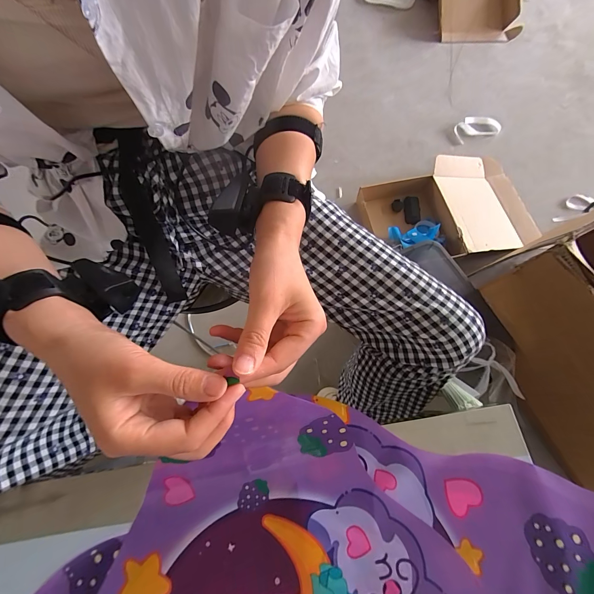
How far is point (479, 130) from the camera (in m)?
1.12
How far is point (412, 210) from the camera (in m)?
1.00
